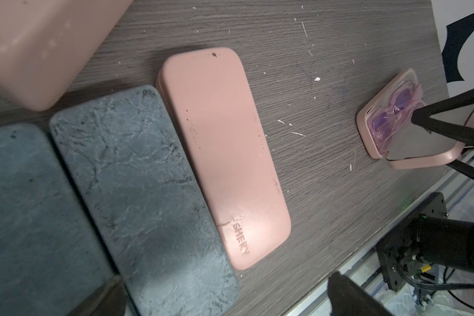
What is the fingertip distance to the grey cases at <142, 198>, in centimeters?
7.0 cm

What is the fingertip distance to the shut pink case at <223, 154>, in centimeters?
9.0 cm

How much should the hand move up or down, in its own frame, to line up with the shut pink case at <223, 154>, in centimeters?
up: 2.3 cm

